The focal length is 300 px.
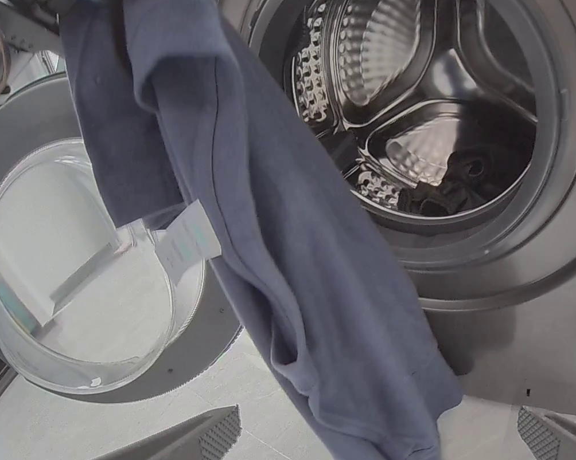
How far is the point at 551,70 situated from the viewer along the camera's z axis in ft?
0.43

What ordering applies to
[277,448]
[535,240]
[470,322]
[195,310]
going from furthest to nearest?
[277,448] > [195,310] > [470,322] > [535,240]

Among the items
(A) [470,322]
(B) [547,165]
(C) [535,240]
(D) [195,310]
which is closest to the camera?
(B) [547,165]

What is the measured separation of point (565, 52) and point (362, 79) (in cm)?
45.1

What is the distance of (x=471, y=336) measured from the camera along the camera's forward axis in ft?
1.01

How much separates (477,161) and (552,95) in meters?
0.20

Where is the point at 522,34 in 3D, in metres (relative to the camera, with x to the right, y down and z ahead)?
(0.139, -0.133, 0.134)

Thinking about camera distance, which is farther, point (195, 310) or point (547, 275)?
point (195, 310)

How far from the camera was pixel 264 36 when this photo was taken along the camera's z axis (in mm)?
278

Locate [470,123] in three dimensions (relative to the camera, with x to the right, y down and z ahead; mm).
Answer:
(297, -191, 430)

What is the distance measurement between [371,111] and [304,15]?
314 millimetres

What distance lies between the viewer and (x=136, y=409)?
0.81m

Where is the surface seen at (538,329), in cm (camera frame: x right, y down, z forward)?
(26.4, 10.6, 23.4)

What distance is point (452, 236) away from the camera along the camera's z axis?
29.2 cm

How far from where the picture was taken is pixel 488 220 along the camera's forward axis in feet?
0.87

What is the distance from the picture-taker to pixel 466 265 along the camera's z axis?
26.6cm

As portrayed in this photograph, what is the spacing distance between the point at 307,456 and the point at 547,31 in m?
0.65

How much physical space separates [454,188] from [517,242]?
15.5 cm

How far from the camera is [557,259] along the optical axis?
0.19 meters

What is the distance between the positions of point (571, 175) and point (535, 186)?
30 mm

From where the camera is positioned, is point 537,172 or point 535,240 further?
point 535,240

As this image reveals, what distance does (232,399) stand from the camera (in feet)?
2.21

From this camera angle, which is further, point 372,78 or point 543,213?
point 372,78
